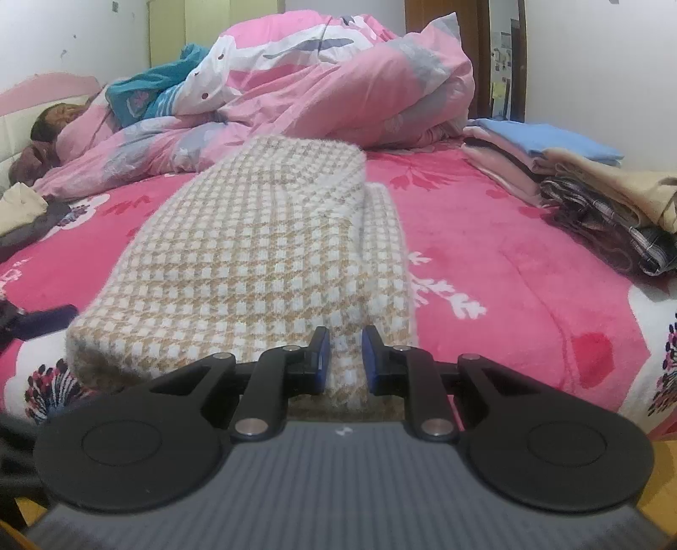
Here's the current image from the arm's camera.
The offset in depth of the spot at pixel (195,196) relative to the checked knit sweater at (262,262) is 6.2 cm.
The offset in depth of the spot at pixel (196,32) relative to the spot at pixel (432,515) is 161.1 cm.
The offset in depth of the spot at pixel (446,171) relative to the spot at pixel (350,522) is 57.6 cm.
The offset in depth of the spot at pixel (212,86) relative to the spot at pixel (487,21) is -115.0 cm.
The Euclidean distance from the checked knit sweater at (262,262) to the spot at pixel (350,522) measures 17.8 cm.
